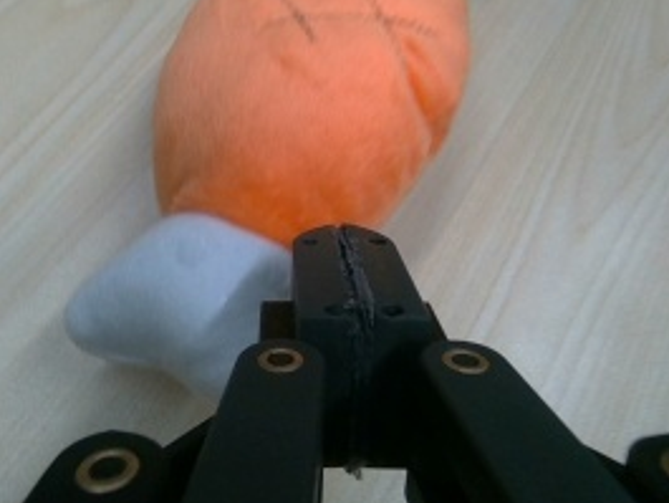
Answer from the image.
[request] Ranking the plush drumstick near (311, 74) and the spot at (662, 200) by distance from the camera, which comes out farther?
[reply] the spot at (662, 200)
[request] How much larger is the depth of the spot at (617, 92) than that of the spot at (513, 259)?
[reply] approximately 1.3 inches
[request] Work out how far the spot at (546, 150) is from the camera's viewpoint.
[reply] approximately 7.4 inches
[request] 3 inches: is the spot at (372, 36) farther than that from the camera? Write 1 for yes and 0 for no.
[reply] 1
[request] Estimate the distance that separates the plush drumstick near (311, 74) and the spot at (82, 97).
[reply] approximately 3.4 inches
